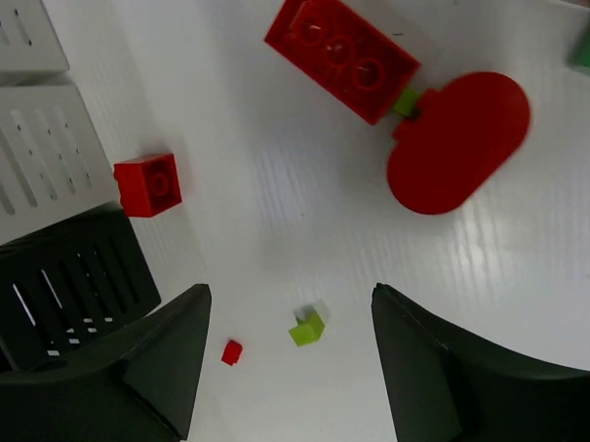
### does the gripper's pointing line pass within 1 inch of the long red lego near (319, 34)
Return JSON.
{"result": false}

